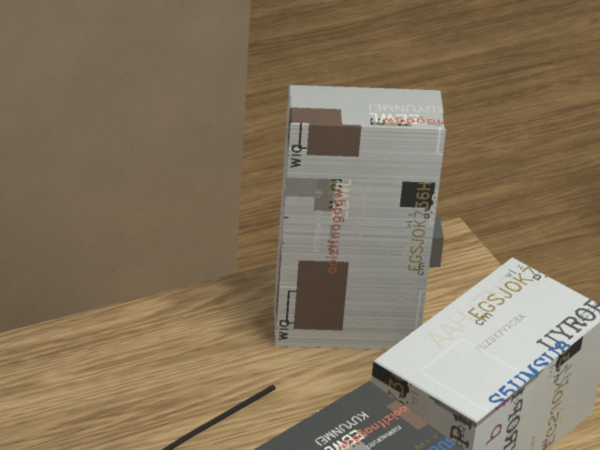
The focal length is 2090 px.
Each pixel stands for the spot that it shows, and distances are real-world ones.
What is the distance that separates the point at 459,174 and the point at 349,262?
1.44 metres

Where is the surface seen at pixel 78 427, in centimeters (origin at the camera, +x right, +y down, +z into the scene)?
(-12.7, 11.6, 120.0)

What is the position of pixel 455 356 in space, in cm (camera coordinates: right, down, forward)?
(8.5, 7.2, 114.9)

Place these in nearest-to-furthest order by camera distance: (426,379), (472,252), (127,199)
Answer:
(426,379), (472,252), (127,199)

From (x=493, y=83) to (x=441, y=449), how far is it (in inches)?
74.86

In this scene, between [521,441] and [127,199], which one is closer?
[521,441]

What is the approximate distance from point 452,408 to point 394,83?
1.72 m

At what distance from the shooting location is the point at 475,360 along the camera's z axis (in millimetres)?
1147

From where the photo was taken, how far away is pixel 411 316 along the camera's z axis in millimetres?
1255

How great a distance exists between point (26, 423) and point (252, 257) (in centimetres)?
129.6

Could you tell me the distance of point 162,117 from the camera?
66.29 inches

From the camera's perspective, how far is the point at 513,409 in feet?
3.74

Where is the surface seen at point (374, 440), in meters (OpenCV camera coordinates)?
(0.034, 0.098, 0.958)

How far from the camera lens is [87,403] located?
47.90 inches

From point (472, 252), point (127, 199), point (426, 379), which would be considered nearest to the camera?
point (426, 379)

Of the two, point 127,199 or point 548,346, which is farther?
point 127,199

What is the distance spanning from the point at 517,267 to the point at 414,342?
9.6 centimetres

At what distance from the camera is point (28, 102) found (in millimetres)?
1616

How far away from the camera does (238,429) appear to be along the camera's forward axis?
120.7 cm

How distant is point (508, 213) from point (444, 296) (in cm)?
128.8

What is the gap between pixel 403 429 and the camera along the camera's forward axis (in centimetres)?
96.4

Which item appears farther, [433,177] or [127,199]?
[127,199]

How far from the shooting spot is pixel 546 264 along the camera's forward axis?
2512 millimetres
